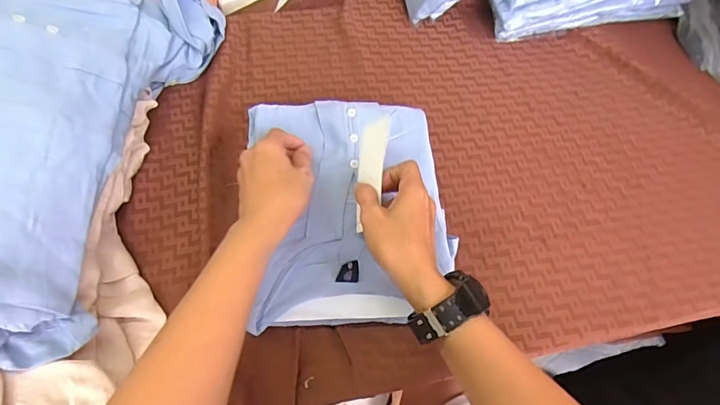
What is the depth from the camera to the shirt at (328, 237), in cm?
47.9
